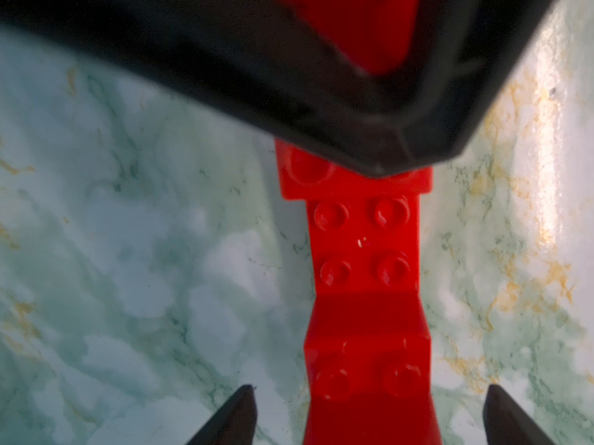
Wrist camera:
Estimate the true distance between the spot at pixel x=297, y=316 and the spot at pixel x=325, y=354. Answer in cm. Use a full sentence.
From the spot at pixel x=297, y=316 to the spot at pixel x=325, y=354 it is 7.1 centimeters.

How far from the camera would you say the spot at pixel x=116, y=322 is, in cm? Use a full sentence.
The distance between the lens and the spot at pixel x=116, y=322 is 16.6 centimeters.

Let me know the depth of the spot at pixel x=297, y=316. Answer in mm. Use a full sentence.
From where the picture was taken, the spot at pixel x=297, y=316 is about 147 millimeters away.

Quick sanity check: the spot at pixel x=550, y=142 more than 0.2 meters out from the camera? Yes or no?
No

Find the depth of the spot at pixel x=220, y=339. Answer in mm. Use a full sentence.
The spot at pixel x=220, y=339 is at a depth of 159 millimeters.

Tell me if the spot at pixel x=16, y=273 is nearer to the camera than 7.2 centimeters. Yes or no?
No

